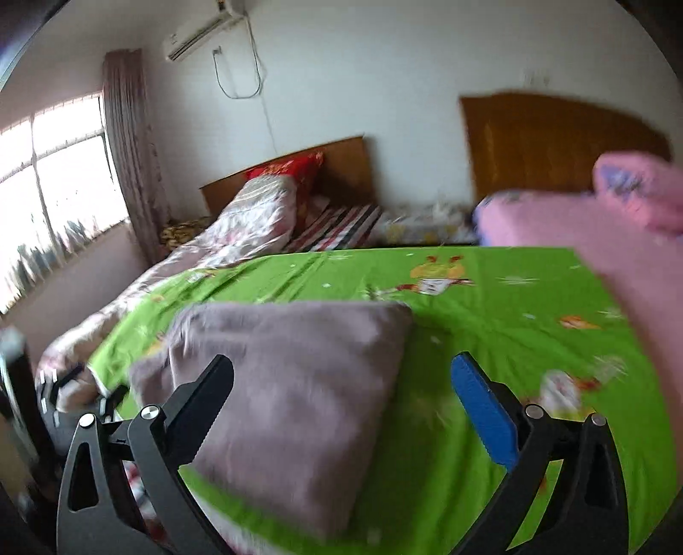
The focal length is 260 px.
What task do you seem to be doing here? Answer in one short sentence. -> I seem to be folding or handling a greyish piece of cloth on a bed.
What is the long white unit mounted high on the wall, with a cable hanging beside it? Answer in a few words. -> An air conditioner
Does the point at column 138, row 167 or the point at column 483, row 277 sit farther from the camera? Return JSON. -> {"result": "point at column 138, row 167"}
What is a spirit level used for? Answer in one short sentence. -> It is used to check whether a surface is level or upright.
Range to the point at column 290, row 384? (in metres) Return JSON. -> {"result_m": 0.24}
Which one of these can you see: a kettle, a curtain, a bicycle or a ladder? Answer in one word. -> Curtain
